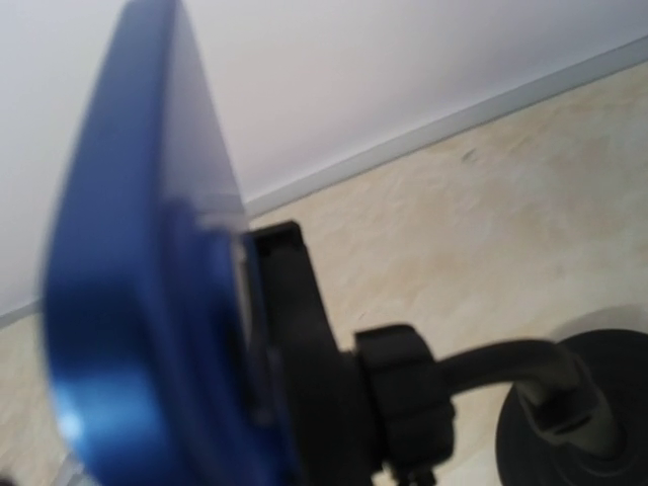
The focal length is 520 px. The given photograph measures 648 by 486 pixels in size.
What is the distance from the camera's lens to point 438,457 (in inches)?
3.27

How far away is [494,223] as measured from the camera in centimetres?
31.5

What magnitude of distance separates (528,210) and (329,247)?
14.5 centimetres

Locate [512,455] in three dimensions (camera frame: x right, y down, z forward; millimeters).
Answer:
(100, 109, 246)

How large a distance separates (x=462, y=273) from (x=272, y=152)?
0.19 m

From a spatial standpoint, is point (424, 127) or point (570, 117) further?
point (424, 127)

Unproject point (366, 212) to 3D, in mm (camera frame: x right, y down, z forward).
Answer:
(34, -23, 377)

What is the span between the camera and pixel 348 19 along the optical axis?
12.34 inches

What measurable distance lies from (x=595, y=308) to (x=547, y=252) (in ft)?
0.15

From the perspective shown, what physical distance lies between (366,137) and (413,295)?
0.14 m

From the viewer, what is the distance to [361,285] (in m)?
0.35

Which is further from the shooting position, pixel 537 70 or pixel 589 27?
pixel 537 70

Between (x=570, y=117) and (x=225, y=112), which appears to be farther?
(x=225, y=112)

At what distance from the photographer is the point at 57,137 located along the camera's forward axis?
1.297 ft

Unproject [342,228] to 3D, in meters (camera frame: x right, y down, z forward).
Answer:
(0.018, -0.011, 0.382)

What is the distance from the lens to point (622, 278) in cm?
25.6

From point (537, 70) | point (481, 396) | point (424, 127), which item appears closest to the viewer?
point (481, 396)

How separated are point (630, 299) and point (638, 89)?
14.2 cm

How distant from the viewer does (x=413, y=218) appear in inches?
13.81

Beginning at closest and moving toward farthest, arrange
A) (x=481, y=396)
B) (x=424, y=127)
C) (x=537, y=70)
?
(x=481, y=396)
(x=537, y=70)
(x=424, y=127)

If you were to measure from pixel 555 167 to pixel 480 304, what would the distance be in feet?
0.33

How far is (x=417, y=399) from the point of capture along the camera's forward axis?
0.08 metres

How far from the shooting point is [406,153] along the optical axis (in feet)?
1.25
